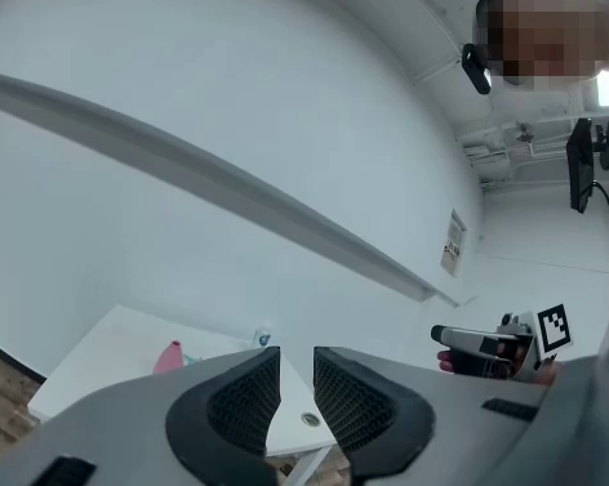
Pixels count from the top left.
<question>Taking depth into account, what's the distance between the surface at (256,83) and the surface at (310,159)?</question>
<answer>about 17.8 inches</answer>
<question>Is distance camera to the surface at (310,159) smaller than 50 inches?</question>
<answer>yes</answer>
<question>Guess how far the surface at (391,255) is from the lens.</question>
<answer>about 47.1 inches</answer>
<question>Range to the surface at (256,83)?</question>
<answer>about 30.1 inches</answer>
